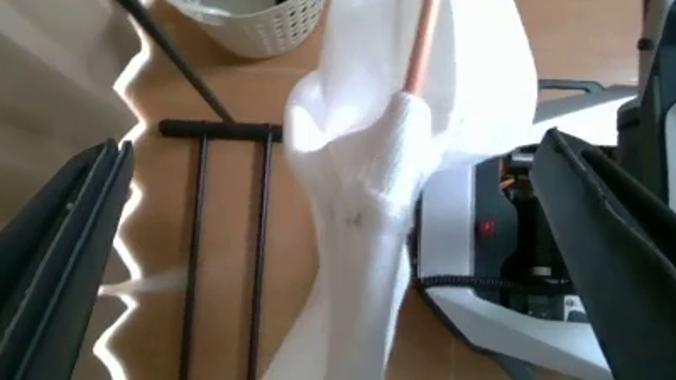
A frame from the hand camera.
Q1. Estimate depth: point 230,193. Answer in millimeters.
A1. 1353 millimeters

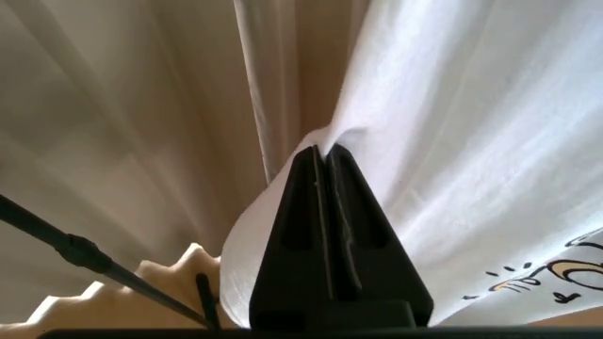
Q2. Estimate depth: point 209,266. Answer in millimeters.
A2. 1221 millimeters

